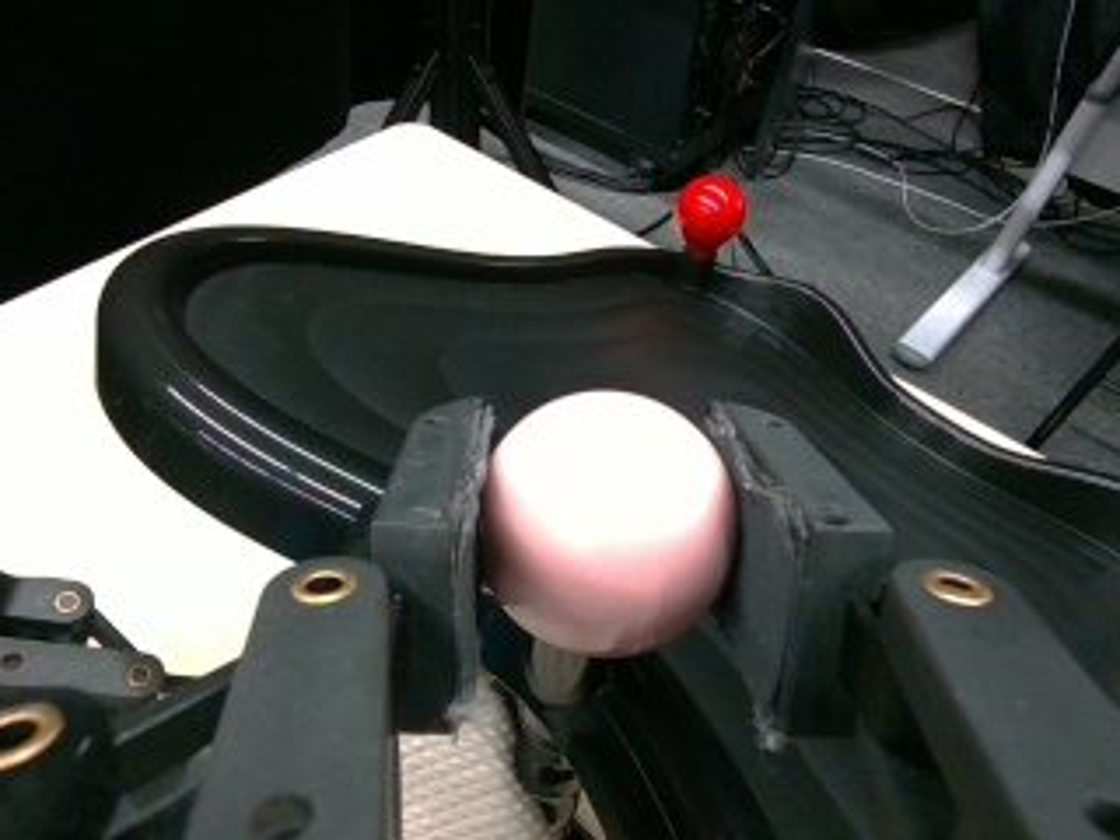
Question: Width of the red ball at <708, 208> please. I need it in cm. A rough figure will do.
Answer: Somewhere near 3 cm.

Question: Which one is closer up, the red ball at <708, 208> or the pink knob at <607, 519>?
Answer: The pink knob, by the look of it.

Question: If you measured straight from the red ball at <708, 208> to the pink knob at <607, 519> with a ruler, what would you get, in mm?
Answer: I get 271 mm.

